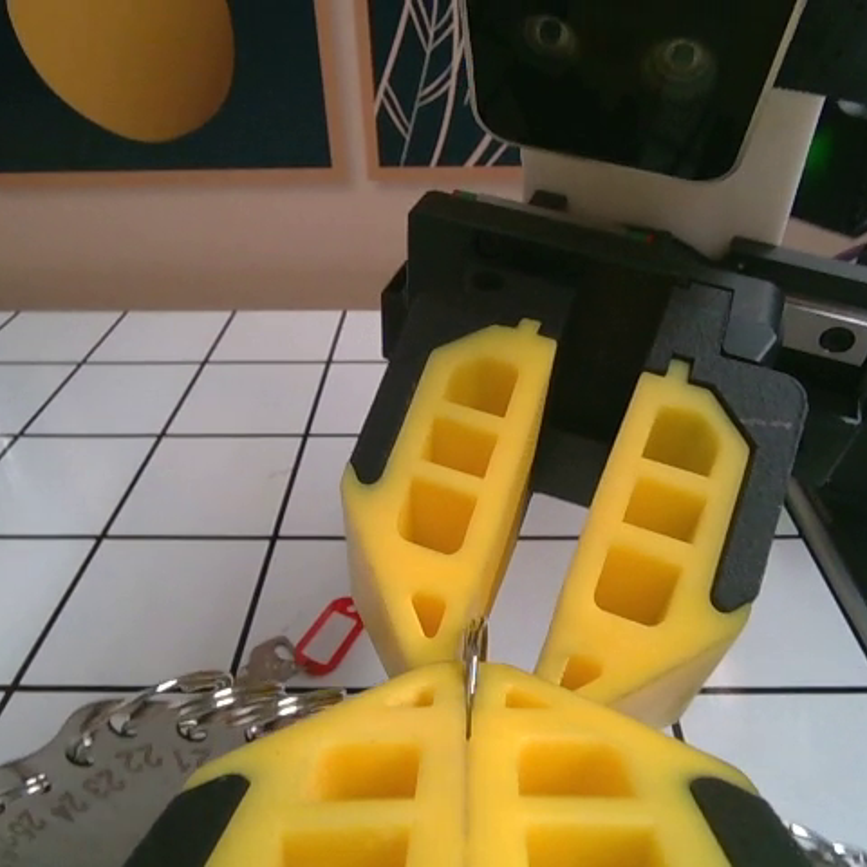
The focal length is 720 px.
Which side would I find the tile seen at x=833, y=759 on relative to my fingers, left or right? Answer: right
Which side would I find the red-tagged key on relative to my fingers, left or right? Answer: left
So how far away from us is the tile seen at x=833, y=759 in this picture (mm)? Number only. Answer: 295
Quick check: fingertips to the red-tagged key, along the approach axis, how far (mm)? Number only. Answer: 181
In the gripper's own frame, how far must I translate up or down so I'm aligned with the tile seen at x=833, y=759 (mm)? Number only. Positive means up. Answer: -179
